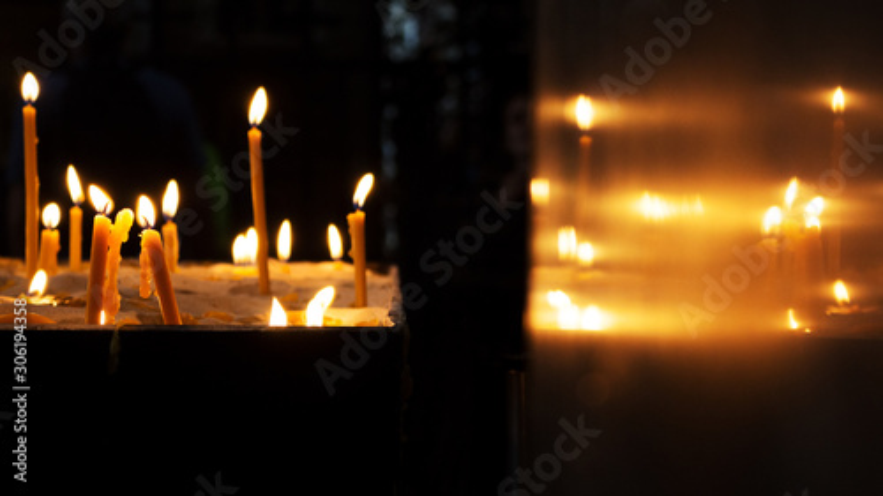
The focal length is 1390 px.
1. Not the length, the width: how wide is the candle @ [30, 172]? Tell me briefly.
It's about 0.008 meters across.
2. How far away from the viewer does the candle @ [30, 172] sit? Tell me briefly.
Looks like 1.030 meters.
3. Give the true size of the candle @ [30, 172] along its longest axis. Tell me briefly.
It's about 0.155 meters long.
